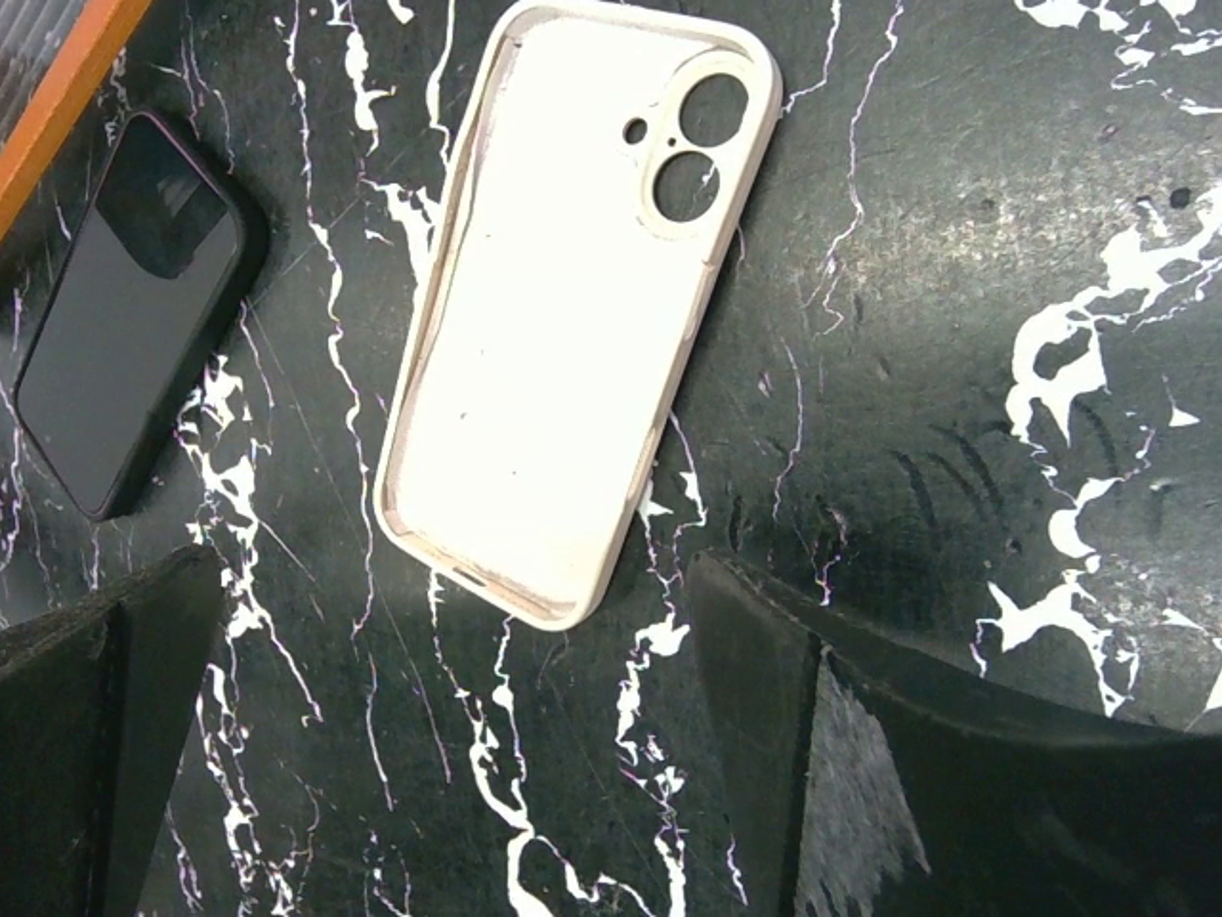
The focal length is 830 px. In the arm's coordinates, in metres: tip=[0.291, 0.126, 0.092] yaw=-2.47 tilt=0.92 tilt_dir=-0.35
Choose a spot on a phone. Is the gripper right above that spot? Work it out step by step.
Phone: at (168, 239)
Spot straight below the gripper: (623, 505)
Error right in the picture ≈ -0.162 m
Error up in the picture ≈ 0.078 m
Picture right, in the arm's axes = (cos(yaw), sin(yaw)) = (cos(-2.47), sin(-2.47)) = (-0.783, -0.622)
Picture up, in the arm's axes = (-sin(yaw), cos(yaw)) = (0.622, -0.783)
Move = error right × picture right + error up × picture up = -0.162 × (-0.783, -0.622) + 0.078 × (0.622, -0.783) = (0.175, 0.040) m
Goal = tip + move = (0.291, 0.126) + (0.175, 0.040) = (0.466, 0.166) m
Length of the move = √(0.175² + 0.040²) = 0.180 m
Lined up (within 0.02 m)? 0.180 ≥ 0.02, so no
